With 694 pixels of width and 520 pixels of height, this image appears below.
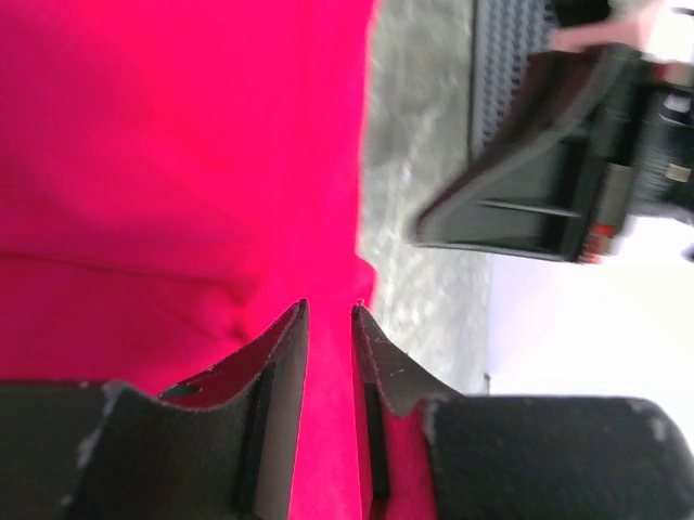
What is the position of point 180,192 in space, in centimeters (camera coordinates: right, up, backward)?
(-5.8, 2.5, -14.8)

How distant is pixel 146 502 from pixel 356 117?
0.23 m

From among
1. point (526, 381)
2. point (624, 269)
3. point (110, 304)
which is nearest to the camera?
point (110, 304)

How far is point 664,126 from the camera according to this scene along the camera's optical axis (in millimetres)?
194

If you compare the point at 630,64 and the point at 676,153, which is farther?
the point at 676,153

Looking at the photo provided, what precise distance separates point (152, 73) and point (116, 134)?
0.02 metres

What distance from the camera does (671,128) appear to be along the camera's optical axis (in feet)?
0.65

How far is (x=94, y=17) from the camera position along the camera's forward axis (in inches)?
4.60

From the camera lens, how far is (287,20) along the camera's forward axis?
18.1 cm

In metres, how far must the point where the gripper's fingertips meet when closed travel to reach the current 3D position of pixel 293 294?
0.07

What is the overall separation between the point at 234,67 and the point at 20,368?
4.84 inches

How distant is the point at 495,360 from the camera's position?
0.80 meters

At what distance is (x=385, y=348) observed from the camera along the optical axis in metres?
0.10

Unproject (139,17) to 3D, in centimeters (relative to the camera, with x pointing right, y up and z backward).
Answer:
(-6.2, 7.4, -12.7)

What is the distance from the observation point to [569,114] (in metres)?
0.19

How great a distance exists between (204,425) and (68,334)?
108mm

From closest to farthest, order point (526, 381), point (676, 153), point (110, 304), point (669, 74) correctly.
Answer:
point (110, 304) < point (669, 74) < point (676, 153) < point (526, 381)

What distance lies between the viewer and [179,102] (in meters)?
0.14

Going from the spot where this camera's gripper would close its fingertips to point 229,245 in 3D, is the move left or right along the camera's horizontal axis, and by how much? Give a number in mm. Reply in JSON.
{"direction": "left", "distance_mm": 41}

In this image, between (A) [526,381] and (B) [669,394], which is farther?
(A) [526,381]

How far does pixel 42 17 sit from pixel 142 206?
0.06 metres

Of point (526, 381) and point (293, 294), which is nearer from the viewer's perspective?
point (293, 294)

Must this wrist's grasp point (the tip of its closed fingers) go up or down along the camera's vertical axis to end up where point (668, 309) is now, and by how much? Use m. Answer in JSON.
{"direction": "down", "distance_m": 0.052}

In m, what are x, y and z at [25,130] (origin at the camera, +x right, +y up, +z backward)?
(-0.084, 0.035, -0.110)

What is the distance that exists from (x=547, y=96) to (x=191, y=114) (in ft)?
0.55

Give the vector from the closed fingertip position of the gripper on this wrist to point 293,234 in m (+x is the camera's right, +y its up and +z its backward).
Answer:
(-0.020, 0.032, -0.060)

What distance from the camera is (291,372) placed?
104mm
